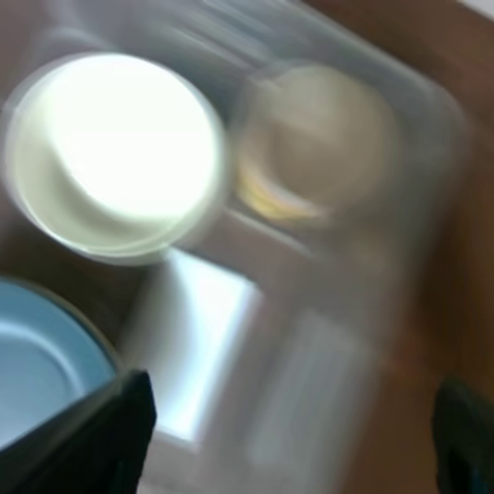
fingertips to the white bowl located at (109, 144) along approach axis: 20.4 centimeters
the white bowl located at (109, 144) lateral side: Left
